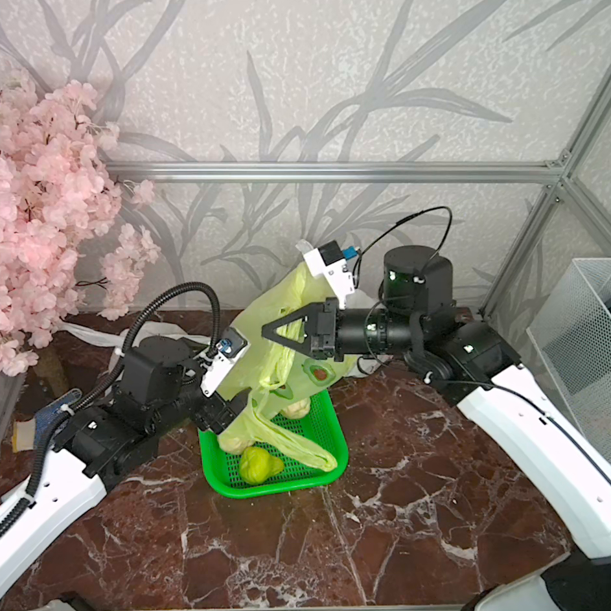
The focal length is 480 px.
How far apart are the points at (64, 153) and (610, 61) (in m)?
0.933
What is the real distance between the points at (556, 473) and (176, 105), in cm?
83.3
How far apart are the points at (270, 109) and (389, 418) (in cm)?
66.9
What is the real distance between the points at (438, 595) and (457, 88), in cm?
89.5
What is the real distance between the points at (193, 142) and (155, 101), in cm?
10.2
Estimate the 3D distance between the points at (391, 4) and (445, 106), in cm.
21.1
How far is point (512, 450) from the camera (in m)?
0.476
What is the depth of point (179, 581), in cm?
82.1
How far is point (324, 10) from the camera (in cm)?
77.6
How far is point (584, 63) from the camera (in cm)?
83.3
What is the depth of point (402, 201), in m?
1.046
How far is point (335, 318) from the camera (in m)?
0.553
